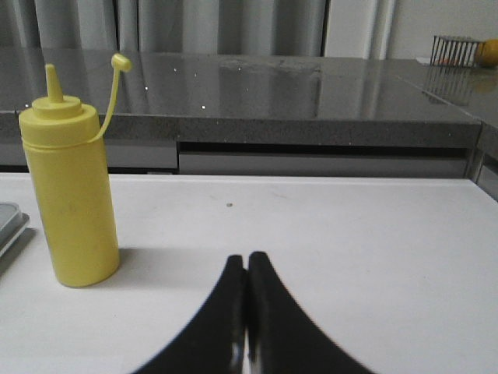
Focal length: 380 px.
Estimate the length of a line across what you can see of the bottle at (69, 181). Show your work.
Physical size ≈ 17.7 cm
Opposite edges: (63, 284), (74, 96)
Size in pixels = sqrt((74 - 63)^2 + (284 - 96)^2) = 188 px
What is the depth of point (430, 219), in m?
0.504
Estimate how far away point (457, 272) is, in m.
0.409
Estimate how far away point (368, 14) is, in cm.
109.4
